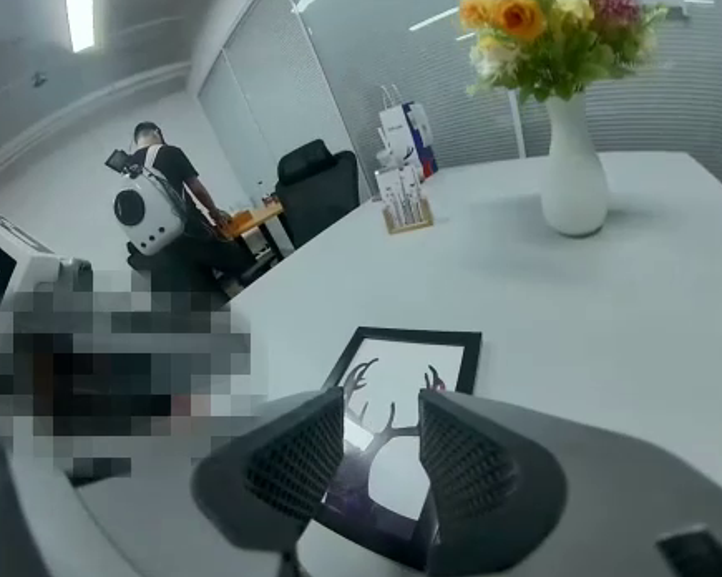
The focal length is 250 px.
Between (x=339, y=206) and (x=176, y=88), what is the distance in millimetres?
3549

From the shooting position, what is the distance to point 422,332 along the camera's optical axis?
0.267 metres

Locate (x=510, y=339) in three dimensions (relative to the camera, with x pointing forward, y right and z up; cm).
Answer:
(22.2, 14.7, -5.2)

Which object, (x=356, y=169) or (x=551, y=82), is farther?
(x=356, y=169)

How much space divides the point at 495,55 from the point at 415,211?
338 mm

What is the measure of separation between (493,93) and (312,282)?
117.9 cm

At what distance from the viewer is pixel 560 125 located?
0.221 m

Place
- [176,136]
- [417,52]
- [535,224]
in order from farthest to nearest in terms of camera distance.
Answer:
1. [176,136]
2. [417,52]
3. [535,224]

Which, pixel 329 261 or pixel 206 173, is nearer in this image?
pixel 329 261

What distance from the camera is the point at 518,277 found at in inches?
11.05

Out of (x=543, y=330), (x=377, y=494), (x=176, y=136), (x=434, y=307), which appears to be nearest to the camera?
(x=377, y=494)

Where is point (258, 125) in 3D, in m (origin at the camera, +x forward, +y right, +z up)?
(2.155, -1.061, 1.628)

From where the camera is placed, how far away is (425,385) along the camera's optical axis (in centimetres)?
21.8

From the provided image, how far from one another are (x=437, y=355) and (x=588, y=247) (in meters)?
0.258

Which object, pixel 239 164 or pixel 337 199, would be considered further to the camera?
pixel 239 164

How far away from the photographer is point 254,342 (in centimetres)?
40.6

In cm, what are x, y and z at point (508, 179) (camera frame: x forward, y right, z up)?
(54.7, 37.8, 27.8)

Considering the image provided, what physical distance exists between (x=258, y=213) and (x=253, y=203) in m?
1.657

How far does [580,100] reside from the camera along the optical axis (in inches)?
7.32

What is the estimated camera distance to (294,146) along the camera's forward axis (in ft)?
6.632

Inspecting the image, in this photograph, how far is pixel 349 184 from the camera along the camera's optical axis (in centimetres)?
123.8

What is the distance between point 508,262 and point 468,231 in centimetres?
13.0

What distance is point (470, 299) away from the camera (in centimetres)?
28.9
